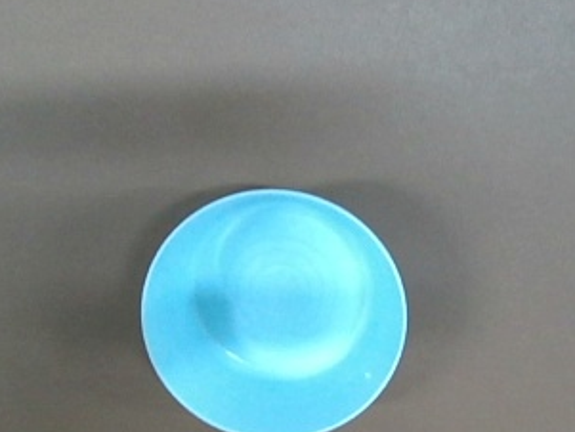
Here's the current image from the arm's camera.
distance from camera to the spot at (92, 79)?
36.3 centimetres
How far away does the spot at (568, 425) sit from the point where this was shot?
38.0 centimetres
Estimate how far from the lens the spot at (201, 2) is.
35.2 centimetres
what depth is the spot at (111, 104) at
36.5 centimetres
Distance of the spot at (209, 411) from the lens?
35.5 centimetres
what depth is the spot at (302, 241) at
37.1 centimetres
Distance, the spot at (201, 2) to the spot at (209, 411)?
19.3 centimetres
Range to the spot at (509, 195)?
36.0 centimetres
